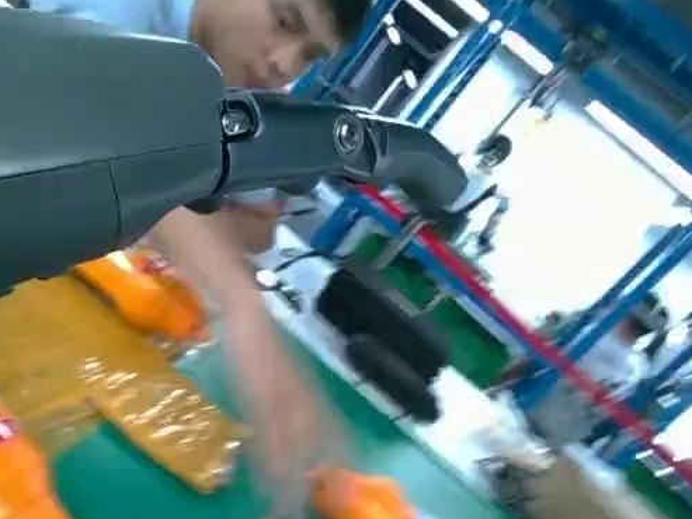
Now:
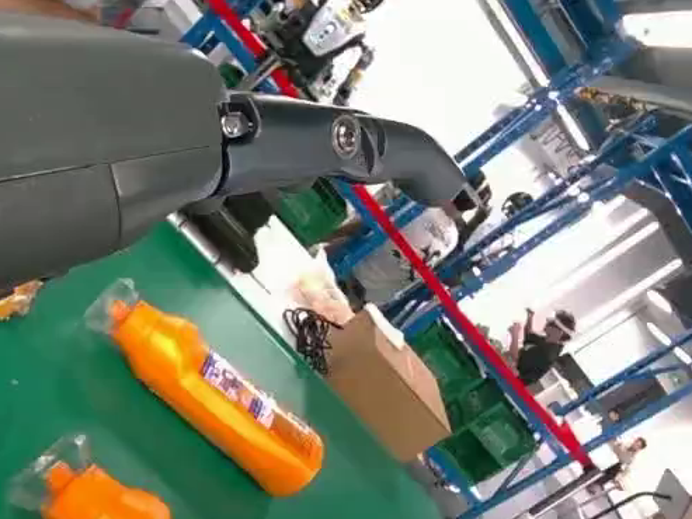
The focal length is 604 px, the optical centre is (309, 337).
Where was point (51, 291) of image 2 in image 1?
[248, 459]
